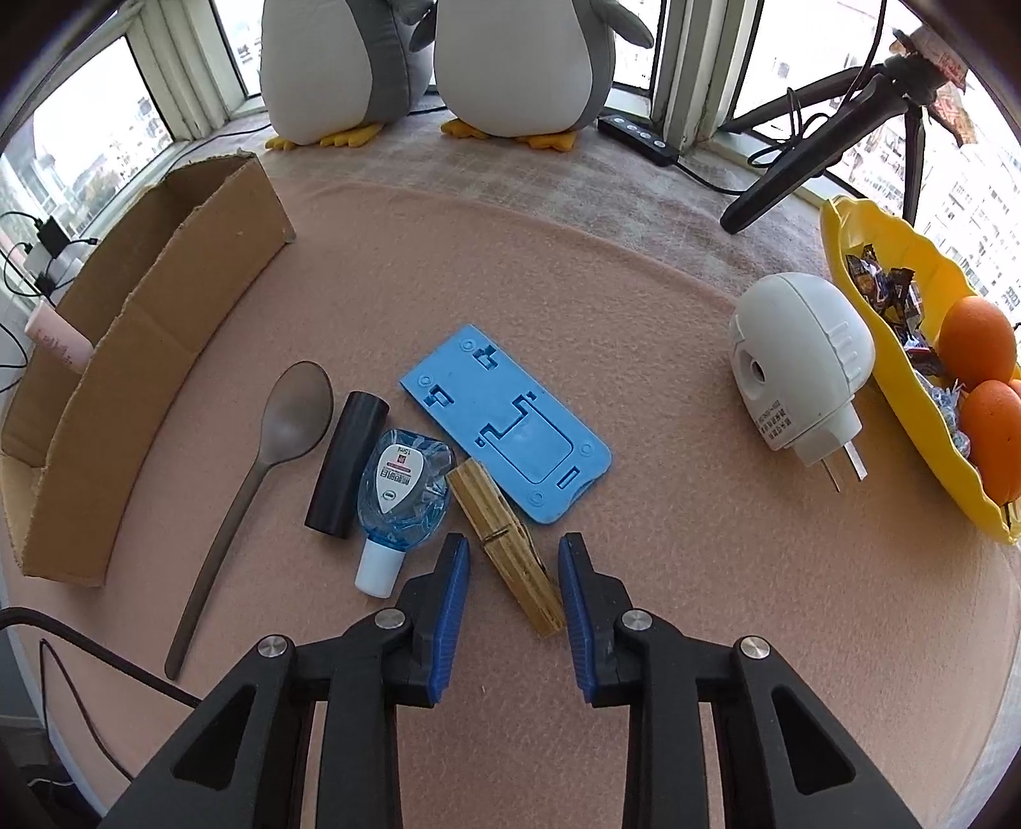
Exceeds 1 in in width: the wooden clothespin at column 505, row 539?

No

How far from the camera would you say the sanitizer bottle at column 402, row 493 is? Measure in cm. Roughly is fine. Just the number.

12

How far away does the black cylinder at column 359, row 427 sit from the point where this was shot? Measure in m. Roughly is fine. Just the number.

0.13

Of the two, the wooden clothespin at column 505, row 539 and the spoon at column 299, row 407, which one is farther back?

spoon

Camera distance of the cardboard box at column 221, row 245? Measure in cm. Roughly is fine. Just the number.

14

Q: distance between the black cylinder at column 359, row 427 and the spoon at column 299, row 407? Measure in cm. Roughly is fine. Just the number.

3

